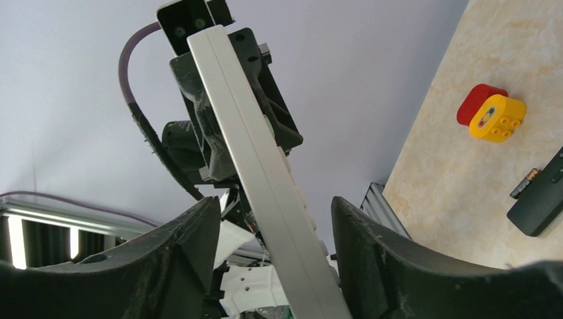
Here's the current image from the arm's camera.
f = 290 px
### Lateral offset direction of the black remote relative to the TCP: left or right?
right

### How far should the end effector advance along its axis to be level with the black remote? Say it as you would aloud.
eighty-two millimetres

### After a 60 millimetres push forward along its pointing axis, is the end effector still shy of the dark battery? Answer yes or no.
yes

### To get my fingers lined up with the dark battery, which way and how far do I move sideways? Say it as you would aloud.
right two hundred eighty-eight millimetres

